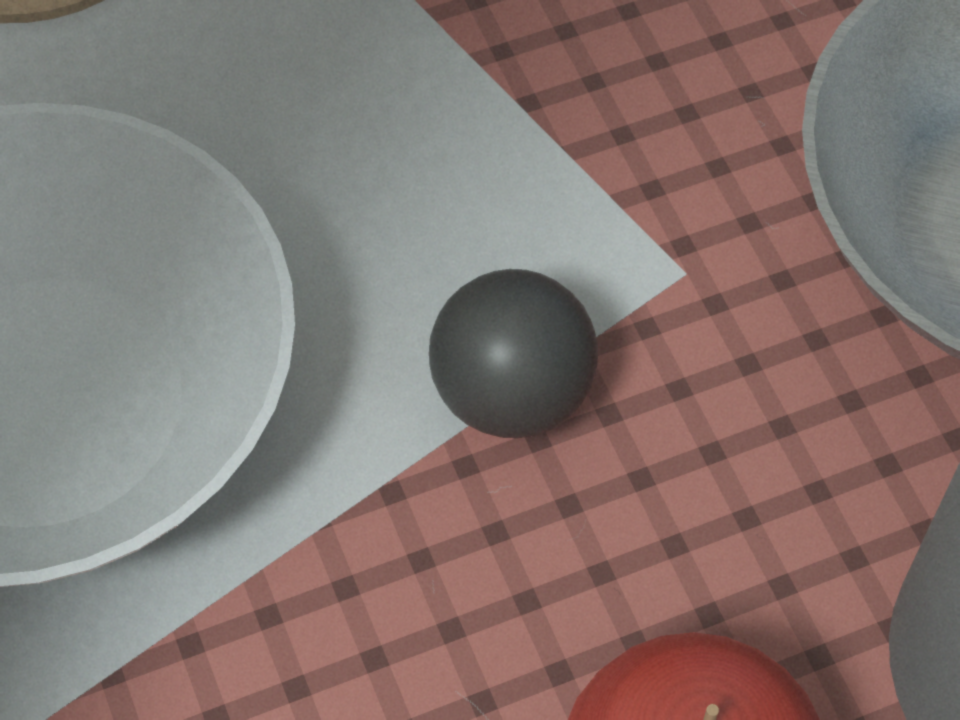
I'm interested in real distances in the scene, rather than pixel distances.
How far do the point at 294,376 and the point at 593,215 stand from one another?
0.095m

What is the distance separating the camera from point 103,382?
52.5cm

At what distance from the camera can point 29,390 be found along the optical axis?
524 millimetres

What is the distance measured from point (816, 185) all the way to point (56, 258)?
0.659ft

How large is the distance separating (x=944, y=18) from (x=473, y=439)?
0.582ft

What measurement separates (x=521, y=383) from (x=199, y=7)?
0.577 feet

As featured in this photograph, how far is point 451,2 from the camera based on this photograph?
1.954ft

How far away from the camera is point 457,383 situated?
496 millimetres

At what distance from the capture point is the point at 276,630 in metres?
0.496

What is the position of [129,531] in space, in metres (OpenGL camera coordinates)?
(-0.084, -0.041, -0.487)

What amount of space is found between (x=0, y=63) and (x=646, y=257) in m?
0.195

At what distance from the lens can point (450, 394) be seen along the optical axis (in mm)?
500

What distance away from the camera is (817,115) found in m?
0.526

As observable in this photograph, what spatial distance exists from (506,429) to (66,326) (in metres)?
0.123

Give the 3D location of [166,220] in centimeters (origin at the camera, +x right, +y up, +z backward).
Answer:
(-8.2, 3.7, -53.1)

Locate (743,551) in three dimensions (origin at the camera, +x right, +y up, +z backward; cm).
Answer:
(6.6, -4.8, -50.8)

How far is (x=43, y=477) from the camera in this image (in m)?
0.511

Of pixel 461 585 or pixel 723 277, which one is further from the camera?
pixel 723 277

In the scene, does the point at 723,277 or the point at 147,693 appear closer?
the point at 147,693

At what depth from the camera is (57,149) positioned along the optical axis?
0.530 metres

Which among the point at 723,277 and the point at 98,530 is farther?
the point at 723,277
